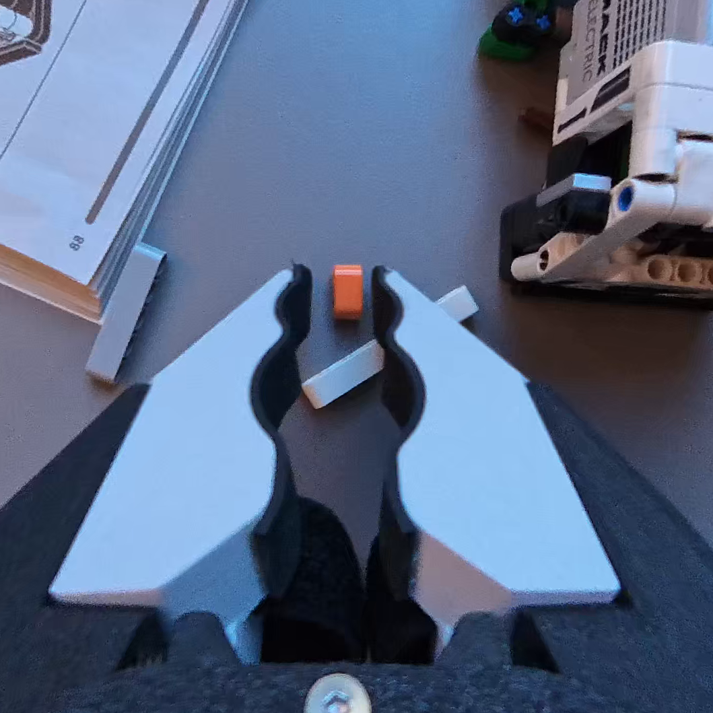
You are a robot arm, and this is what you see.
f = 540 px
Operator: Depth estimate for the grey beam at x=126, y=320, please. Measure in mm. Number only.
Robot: 144
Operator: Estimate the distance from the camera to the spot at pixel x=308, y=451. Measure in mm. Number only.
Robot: 159
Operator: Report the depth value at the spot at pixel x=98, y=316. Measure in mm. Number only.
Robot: 148
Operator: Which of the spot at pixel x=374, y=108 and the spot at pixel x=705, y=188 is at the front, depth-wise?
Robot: spot at pixel x=705, y=188
